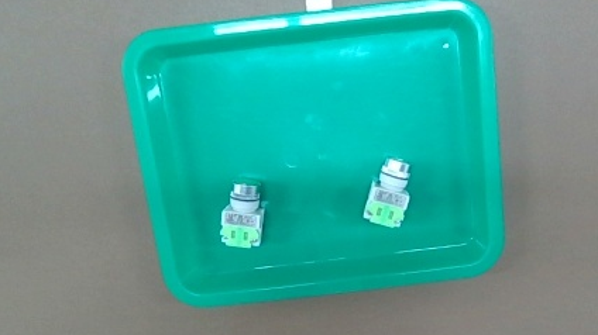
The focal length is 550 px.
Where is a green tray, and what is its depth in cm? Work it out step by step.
Position in the image: (294, 102)
Opposite edges: (142, 172), (497, 133)
Apparent size = √((497 − 142)² + (172 − 133)²) = 357 px
Real size ≈ 32.8 cm
Depth = focal length × real size ÷ apparent size = 550 × 32.8 ÷ 357 = 50.5 cm
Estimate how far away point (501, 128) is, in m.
0.534
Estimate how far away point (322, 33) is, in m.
0.495
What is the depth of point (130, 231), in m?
0.542
